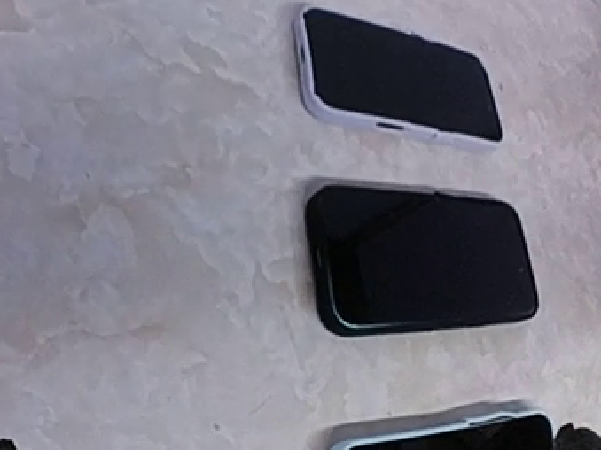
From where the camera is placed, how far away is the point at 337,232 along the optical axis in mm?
306

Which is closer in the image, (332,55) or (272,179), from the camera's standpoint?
(272,179)

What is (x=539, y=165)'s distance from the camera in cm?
42.8

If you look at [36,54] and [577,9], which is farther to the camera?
[577,9]

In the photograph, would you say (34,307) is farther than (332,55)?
No

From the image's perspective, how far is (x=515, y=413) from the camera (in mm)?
324

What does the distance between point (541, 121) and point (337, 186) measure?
0.732 feet

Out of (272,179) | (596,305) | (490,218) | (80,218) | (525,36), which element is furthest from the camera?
(525,36)

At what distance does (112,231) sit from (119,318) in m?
0.038

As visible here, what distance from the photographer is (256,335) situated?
0.910 feet

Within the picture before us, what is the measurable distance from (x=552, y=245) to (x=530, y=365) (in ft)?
0.302

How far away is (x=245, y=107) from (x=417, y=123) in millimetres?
106

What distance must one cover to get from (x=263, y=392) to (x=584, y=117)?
374mm

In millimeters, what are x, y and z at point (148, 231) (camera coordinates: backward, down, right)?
(-268, 3, -66)

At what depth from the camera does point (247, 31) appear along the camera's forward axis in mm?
337

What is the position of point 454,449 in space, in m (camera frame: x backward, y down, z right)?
(-0.296, 0.113, 0.077)

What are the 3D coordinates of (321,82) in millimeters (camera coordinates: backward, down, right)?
(-334, -77, 12)

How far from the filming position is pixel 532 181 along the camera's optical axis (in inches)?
16.45

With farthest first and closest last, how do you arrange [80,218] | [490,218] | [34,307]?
1. [490,218]
2. [80,218]
3. [34,307]

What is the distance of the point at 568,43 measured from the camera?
0.526 m

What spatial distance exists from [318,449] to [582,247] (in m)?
0.260

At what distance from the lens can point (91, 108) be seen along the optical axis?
273 mm

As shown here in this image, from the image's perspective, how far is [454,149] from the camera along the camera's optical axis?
0.387 metres
